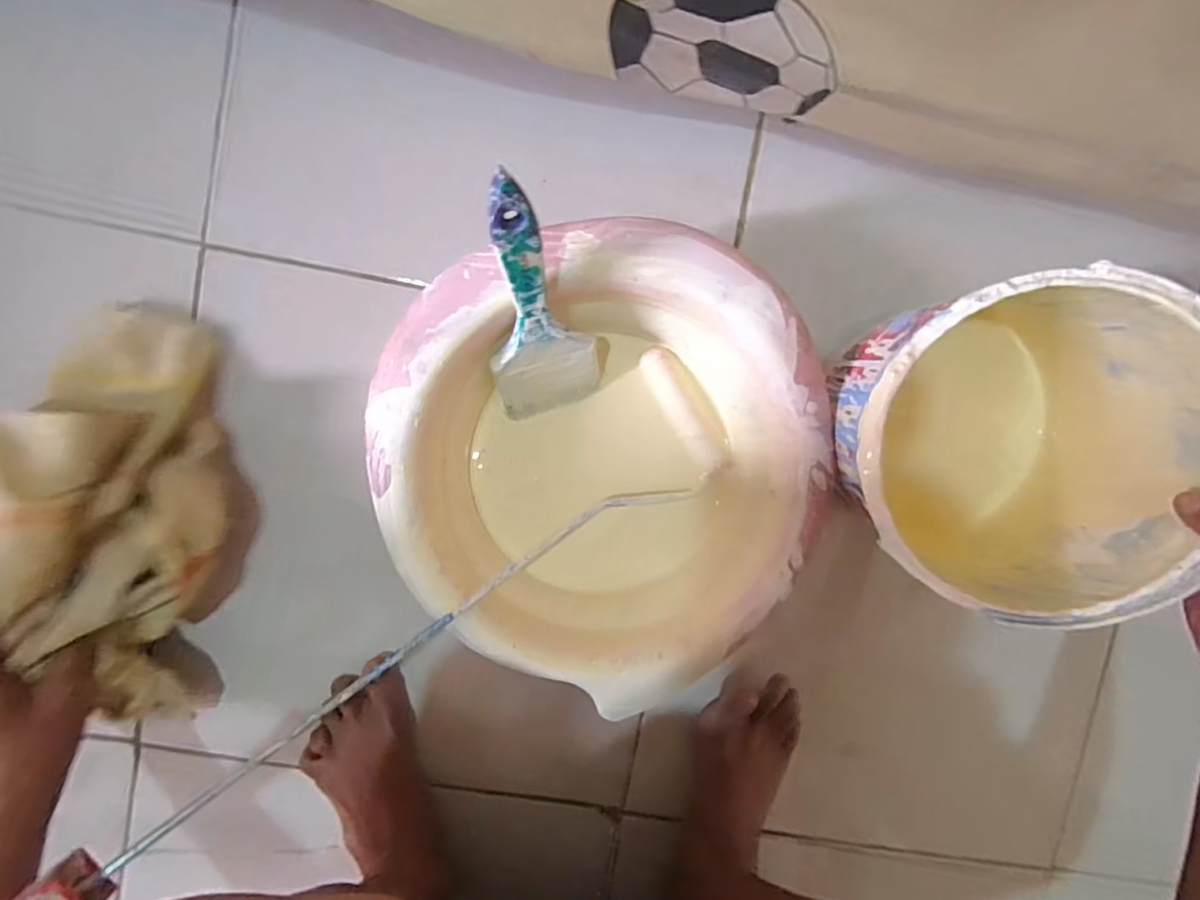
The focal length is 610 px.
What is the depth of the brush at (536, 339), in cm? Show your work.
Edges: (507, 171), (512, 420)
True size parallel to the image plane ≈ 15.5 cm
Apparent size = √((512 − 507)² + (420 − 171)²) = 249 px
Depth = focal length × true size ÷ apparent size = 610 × 15.5 ÷ 249 = 38.0 cm
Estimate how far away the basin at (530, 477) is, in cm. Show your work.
Edges: (612, 217), (612, 721)
True size parallel to the image plane ≈ 36.2 cm
Apparent size = 721 − 217 = 504 px
Depth = focal length × true size ÷ apparent size = 610 × 36.2 ÷ 504 = 43.8 cm
